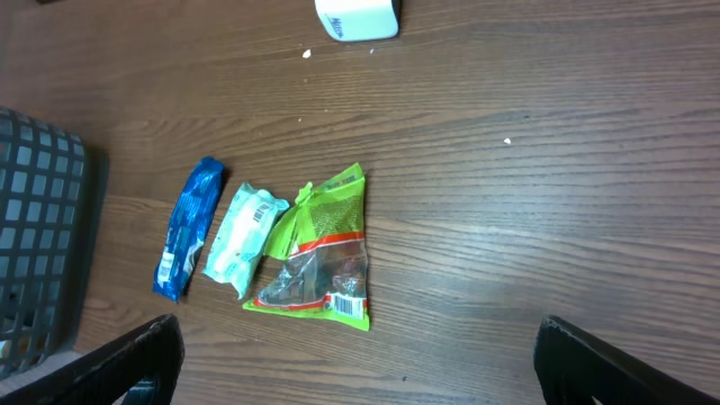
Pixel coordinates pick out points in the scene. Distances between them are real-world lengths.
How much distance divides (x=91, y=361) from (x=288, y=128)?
42.3 centimetres

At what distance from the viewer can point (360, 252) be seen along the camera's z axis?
0.39 metres

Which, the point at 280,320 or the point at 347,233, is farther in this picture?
the point at 280,320

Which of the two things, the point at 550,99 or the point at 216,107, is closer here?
the point at 550,99

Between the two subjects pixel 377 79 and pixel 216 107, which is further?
pixel 216 107

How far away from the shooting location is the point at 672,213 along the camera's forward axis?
1.015 ft

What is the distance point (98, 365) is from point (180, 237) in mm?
448

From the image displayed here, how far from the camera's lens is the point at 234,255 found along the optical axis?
43.4 cm

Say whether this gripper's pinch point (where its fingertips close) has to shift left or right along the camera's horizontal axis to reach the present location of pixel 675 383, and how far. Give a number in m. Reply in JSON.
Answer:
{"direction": "right", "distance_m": 0.053}

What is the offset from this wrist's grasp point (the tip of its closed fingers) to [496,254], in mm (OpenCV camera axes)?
(138, 18, 262)

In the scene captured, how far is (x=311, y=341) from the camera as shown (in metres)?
0.42

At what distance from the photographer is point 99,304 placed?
55.6cm

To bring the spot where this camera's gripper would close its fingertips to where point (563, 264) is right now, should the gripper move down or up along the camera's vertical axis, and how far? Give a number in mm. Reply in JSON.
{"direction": "down", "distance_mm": 24}

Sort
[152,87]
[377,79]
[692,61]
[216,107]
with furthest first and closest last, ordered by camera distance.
[152,87], [216,107], [377,79], [692,61]

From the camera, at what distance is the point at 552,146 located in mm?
352

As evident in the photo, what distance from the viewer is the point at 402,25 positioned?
1.413 feet

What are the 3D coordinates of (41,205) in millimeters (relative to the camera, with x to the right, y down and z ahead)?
(-430, 6, 492)

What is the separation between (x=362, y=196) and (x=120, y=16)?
58.6 centimetres

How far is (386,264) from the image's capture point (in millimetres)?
397

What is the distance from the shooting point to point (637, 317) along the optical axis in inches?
12.14

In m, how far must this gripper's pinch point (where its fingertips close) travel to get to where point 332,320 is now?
0.33

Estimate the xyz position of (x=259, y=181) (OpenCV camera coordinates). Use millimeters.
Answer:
(-127, -25, 476)

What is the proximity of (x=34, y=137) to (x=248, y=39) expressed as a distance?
12.33 inches

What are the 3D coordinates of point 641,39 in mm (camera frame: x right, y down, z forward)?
(266, -150, 337)

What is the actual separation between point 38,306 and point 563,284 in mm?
660

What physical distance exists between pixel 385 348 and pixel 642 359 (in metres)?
0.23

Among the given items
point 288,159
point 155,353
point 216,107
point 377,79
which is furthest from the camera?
point 216,107
